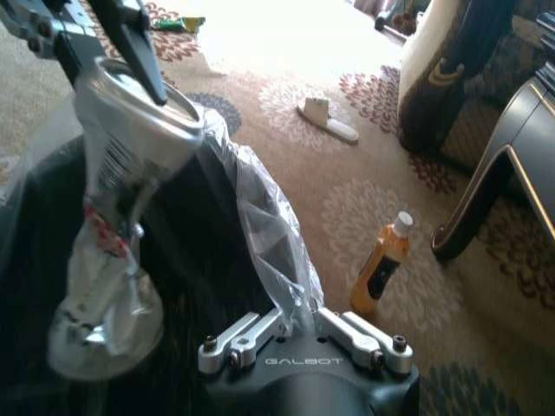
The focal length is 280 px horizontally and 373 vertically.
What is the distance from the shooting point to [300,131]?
1.104 metres

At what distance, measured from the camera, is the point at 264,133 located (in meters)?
1.033

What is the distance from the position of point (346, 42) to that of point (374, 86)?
1.706ft

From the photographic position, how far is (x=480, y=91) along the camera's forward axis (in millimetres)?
1034

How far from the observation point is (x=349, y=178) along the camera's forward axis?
995 millimetres

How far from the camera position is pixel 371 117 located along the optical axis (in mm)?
1347

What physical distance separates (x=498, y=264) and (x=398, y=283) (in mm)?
428

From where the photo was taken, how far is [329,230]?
2.664ft

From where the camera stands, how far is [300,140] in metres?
1.062

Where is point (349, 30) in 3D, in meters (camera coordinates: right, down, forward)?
(0.549, -1.077, 2.211)

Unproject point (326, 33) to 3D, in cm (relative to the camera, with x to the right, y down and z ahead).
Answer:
(33.1, -96.2, 200.4)

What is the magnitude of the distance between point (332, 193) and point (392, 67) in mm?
1351

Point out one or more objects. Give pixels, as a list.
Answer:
- liner (270, 235)
- can (121, 199)

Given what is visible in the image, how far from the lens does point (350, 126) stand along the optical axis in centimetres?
123.5

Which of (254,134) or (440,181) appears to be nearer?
(254,134)

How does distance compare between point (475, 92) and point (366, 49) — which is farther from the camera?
point (366, 49)

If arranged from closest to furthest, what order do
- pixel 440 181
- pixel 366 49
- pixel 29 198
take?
pixel 29 198, pixel 440 181, pixel 366 49

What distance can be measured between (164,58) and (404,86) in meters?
1.050
